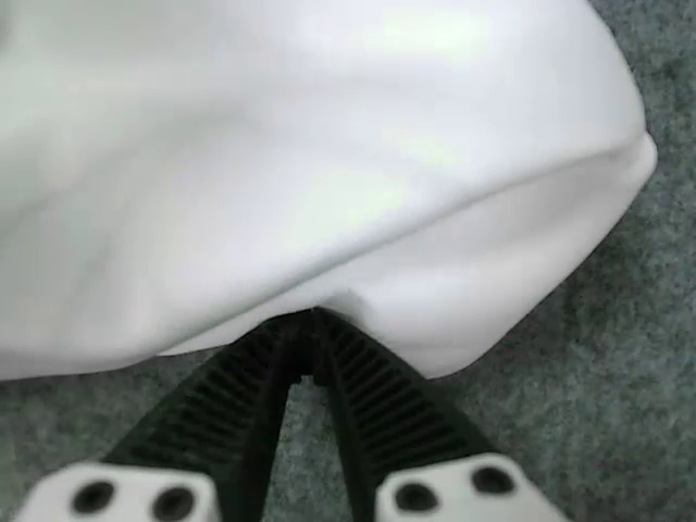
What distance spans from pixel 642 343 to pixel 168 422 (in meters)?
0.124

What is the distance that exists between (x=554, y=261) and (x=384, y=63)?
0.065 meters

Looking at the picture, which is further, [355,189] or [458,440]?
[355,189]

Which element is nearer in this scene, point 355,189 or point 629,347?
point 355,189

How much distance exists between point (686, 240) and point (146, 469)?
0.145 m

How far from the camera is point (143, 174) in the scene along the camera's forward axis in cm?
13.0

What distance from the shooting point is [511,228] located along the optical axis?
0.119m

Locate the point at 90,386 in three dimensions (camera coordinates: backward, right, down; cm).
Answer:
(-13.8, -7.0, 3.7)

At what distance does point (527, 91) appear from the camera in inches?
4.59

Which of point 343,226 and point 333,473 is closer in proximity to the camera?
point 343,226

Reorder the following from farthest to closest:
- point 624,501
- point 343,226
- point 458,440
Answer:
1. point 624,501
2. point 343,226
3. point 458,440

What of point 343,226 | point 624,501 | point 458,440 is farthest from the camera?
point 624,501

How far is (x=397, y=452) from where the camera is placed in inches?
3.20

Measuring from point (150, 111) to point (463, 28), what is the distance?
0.276ft

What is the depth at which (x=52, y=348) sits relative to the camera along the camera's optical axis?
12.2cm

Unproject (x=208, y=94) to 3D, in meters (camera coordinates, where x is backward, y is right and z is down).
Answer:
(-0.131, -0.035, -0.042)

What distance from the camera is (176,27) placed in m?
0.133

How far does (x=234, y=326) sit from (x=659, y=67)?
13.8 cm

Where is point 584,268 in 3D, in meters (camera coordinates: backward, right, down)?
(-0.138, 0.067, 0.004)

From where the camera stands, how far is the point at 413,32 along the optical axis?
0.415 feet

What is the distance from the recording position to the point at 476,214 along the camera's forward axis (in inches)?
4.59

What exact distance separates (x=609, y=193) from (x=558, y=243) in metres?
0.017

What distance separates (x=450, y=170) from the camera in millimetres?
111
